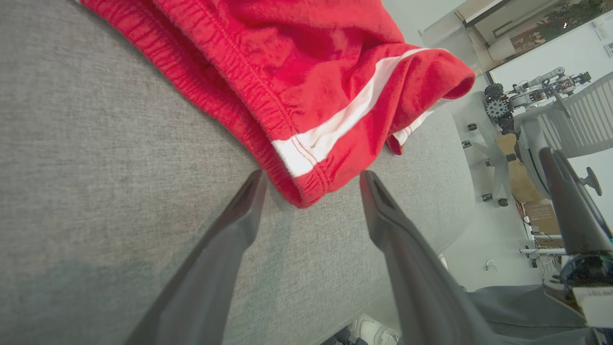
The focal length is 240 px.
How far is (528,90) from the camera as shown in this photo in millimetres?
2279

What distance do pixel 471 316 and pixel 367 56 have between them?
165 millimetres

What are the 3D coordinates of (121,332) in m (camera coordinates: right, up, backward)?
(-0.069, -0.062, -0.083)

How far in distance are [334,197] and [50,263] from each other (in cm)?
14.8

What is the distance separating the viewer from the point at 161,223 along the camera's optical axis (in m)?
0.10

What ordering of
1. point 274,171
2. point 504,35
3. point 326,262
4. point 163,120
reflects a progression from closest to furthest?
1. point 163,120
2. point 274,171
3. point 326,262
4. point 504,35

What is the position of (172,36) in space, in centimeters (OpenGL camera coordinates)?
(-6.0, 5.8, -10.3)

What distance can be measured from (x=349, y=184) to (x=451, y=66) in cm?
11.5

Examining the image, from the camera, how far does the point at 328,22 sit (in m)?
0.13

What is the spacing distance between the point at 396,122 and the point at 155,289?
0.18 meters

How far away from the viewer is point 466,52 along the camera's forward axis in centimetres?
280.0

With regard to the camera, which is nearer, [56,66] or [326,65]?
[56,66]

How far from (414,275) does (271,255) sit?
0.277ft

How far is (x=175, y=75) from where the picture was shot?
0.11 meters

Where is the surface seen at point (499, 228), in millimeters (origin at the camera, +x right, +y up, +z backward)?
(1345, -442, -1589)

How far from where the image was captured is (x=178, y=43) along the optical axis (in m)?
0.10

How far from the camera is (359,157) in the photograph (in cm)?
15.6

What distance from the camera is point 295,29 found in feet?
0.41

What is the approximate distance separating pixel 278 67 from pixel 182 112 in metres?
0.05

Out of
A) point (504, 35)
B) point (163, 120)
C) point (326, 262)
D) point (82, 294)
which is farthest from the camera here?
point (504, 35)

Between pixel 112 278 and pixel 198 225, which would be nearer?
pixel 112 278

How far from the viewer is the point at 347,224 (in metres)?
0.18
